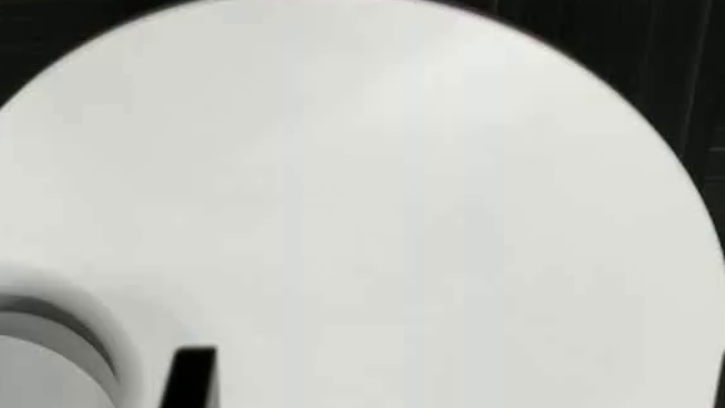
Looking through the camera, the spot at (119, 141) is about fifty-nine centimetres away.
Looking through the camera, the spot at (492, 191) is about sixty-two centimetres away.
Looking through the camera, the spot at (619, 271) is about sixty-six centimetres away.
Looking through the camera, the spot at (660, 392) is about seventy-one centimetres away.
Looking through the camera, the spot at (358, 374) is about sixty-nine centimetres away.
Looking through the camera, the spot at (82, 363) is about sixty-two centimetres away.
In camera coordinates, the spot at (676, 8) has a depth of one hundred thirty-four centimetres.
In the real scene, the spot at (119, 141) and the spot at (82, 363) are separated by sixteen centimetres, point to point.
